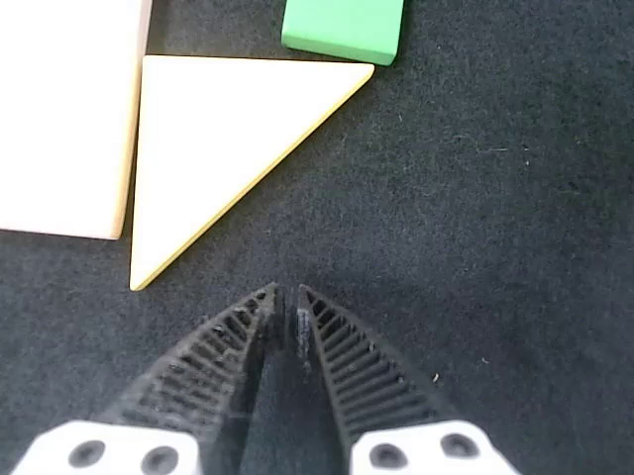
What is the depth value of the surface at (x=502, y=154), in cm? 13.4 centimeters
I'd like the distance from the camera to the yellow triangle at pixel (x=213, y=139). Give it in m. 0.126 meters
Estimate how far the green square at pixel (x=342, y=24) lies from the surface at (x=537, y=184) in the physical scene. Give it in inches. 2.9 inches
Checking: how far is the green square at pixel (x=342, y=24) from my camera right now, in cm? 13.4 centimeters
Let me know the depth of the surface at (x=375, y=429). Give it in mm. 83 millimeters
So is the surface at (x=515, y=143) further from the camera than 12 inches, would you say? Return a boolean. false
